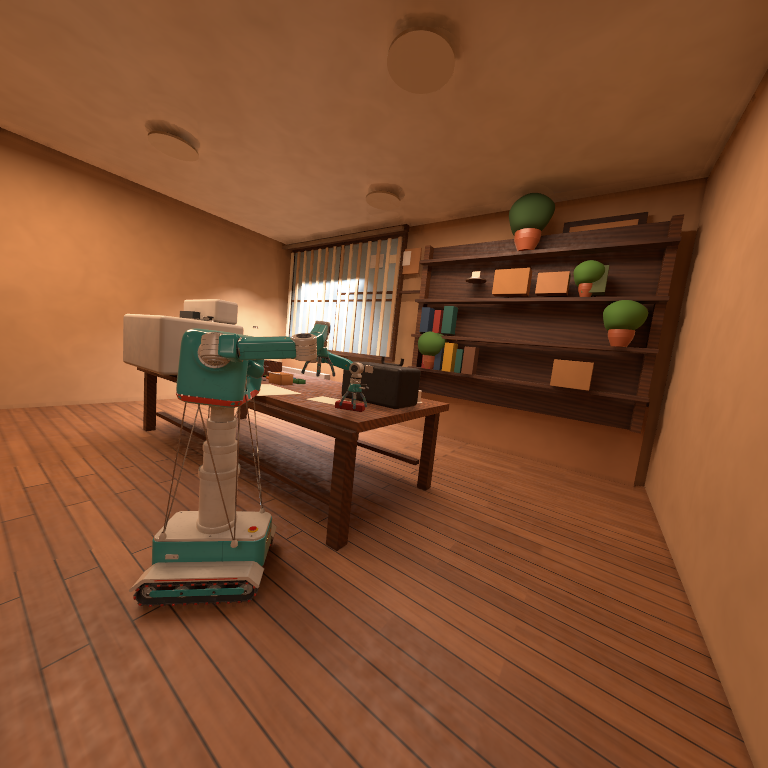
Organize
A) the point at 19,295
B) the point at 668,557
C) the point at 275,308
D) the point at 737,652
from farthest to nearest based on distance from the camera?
the point at 275,308, the point at 19,295, the point at 668,557, the point at 737,652

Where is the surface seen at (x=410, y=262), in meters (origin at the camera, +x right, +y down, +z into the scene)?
(0.405, -1.855, 4.683)

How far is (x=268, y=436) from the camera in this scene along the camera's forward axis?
3.623m

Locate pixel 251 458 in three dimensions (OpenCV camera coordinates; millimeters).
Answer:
(-1018, 573, 2357)

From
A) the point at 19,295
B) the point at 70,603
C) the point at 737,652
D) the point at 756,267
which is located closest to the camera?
the point at 737,652

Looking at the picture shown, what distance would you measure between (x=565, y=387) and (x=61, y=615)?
3.824 meters

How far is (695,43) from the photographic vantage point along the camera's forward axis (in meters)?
1.785

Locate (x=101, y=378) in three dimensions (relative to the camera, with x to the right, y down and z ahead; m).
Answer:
(-3.947, -0.077, 4.286)

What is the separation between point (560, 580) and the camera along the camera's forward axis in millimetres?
1681

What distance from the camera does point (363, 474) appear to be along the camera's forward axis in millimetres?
2818

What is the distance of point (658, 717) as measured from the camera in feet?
3.449

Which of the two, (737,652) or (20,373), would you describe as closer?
(737,652)

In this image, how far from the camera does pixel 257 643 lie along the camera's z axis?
1161mm

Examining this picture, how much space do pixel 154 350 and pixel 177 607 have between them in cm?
199.1

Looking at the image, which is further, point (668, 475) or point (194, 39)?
point (668, 475)

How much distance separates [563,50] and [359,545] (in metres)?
3.268

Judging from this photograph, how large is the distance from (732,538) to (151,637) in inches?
93.39

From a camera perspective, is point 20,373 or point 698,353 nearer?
point 698,353

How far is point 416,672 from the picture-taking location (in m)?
1.116

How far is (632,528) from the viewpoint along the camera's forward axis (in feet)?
7.673

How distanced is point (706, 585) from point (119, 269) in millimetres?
6455

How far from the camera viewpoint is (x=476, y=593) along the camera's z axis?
152.4 centimetres

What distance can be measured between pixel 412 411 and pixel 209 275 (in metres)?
4.908
